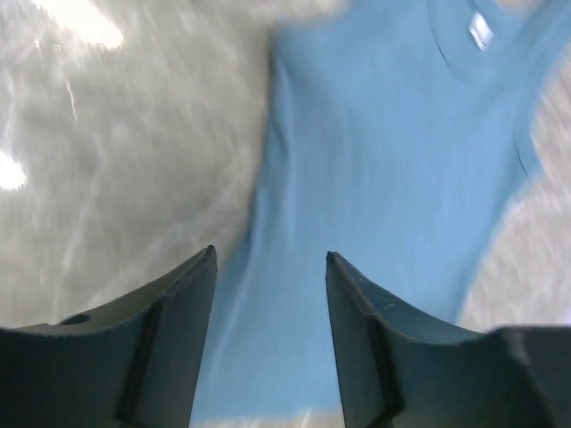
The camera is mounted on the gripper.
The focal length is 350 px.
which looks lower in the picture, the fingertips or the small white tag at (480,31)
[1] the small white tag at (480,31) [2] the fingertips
2

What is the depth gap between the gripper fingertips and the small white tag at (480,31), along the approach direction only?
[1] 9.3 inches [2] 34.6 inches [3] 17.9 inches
1

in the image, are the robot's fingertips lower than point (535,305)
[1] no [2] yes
1

